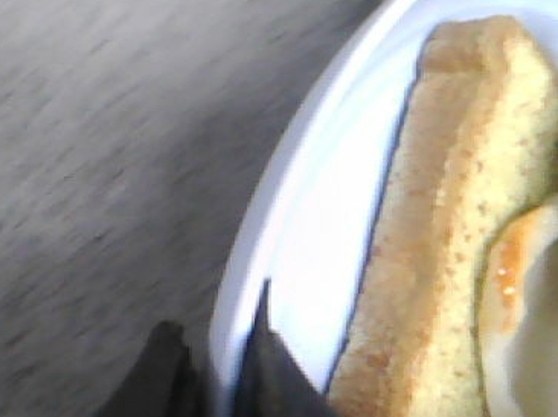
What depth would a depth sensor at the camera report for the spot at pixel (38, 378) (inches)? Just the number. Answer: 6.8
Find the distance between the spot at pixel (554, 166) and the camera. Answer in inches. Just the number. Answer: 7.0
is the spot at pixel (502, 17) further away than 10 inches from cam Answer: No.
